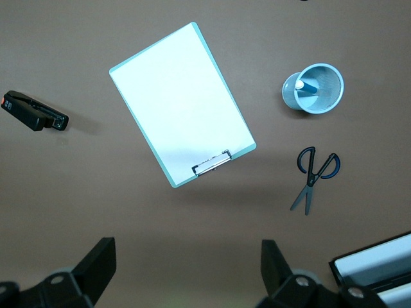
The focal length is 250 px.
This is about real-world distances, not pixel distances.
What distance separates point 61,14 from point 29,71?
0.148 m

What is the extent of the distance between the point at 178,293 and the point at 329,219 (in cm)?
42.9

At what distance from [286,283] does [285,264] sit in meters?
0.017

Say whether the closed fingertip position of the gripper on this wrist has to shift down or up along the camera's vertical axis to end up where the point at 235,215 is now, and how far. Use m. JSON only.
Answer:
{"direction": "down", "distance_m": 0.088}

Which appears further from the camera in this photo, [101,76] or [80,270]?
[101,76]

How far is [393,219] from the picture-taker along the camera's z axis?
584mm

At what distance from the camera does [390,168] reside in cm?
56.4

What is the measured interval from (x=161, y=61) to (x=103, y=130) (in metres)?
0.208

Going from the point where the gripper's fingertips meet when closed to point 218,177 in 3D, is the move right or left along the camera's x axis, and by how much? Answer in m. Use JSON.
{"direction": "right", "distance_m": 0.038}

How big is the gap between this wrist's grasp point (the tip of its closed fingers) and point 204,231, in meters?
0.469

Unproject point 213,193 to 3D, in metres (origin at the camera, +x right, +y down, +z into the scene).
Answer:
(0.014, 0.093, 0.596)

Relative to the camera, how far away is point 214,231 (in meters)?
0.612

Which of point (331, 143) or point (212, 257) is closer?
point (331, 143)

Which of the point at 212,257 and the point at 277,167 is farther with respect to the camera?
the point at 212,257

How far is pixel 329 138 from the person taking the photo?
560 millimetres

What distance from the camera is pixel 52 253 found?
0.643 metres

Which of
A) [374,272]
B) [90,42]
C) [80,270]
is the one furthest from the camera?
[374,272]

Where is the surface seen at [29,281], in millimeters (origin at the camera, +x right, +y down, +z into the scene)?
(-475, 339, 661)

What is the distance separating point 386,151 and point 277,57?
1.078 ft

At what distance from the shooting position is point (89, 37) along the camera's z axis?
0.544m

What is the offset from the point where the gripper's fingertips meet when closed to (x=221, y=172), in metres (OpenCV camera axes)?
(0.046, -0.018, 0.422)

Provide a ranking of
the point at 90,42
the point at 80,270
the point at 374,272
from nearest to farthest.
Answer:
the point at 80,270 < the point at 90,42 < the point at 374,272

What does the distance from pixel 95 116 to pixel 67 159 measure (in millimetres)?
129

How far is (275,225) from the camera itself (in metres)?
0.602

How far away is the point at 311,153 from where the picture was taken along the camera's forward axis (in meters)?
0.565

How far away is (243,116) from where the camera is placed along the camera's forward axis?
0.560 meters

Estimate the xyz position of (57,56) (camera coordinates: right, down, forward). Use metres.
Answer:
(-0.337, -0.222, 0.555)
